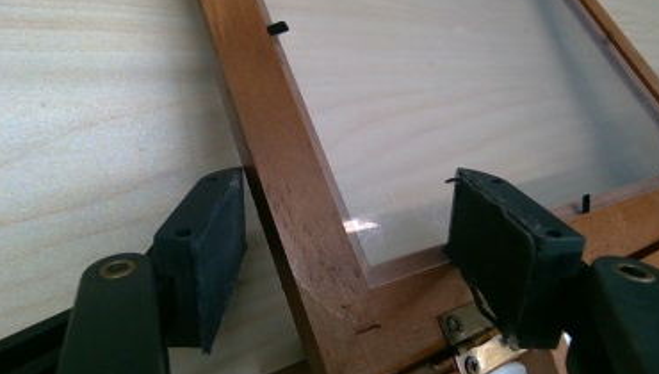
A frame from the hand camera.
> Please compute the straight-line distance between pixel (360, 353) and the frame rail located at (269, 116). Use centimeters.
about 6 cm
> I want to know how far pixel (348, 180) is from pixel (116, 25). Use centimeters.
about 10 cm
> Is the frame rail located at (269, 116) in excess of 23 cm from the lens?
no
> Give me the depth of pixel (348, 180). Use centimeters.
about 15 cm
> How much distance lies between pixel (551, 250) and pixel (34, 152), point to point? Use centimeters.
about 13 cm
